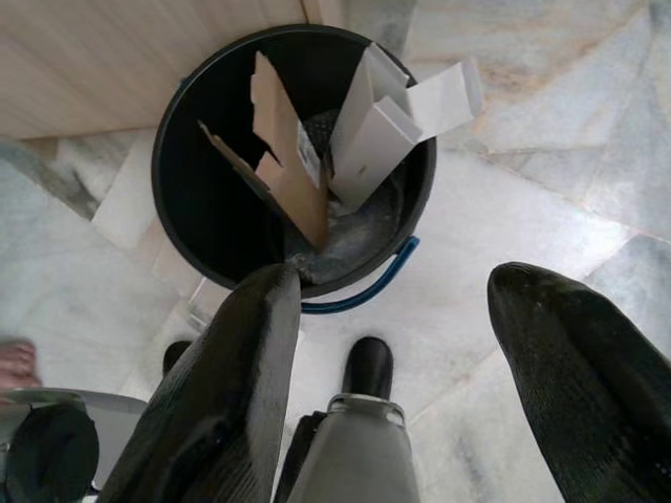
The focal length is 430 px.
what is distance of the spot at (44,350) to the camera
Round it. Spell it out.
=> seventy-three centimetres
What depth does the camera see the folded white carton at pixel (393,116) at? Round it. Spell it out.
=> forty centimetres
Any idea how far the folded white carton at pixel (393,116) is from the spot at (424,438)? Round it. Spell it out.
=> forty-six centimetres
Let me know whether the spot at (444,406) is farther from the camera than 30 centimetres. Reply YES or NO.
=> YES
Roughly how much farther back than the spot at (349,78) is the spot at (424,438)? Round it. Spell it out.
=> thirteen centimetres
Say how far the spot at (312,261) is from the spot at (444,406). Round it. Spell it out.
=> twenty-nine centimetres
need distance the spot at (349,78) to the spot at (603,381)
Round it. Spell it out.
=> forty-seven centimetres
